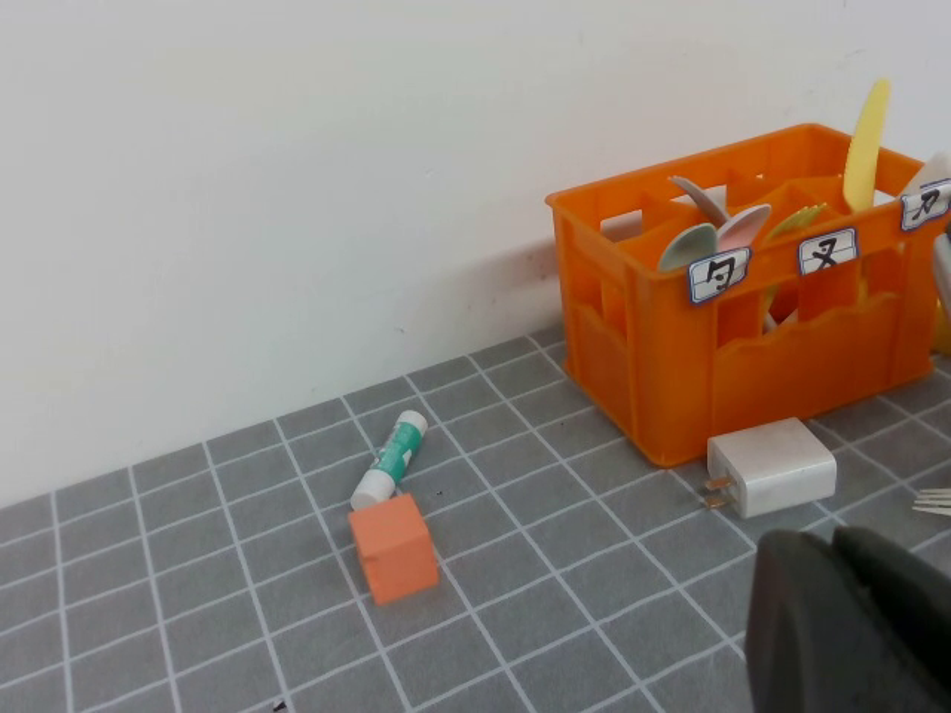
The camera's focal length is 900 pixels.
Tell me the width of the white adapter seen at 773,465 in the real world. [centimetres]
6.6 cm
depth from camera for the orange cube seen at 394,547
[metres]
0.459 m
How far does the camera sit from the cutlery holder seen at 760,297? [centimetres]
51.0 cm
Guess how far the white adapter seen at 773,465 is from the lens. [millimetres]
487 mm
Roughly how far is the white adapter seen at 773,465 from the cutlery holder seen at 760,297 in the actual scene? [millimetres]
95 mm
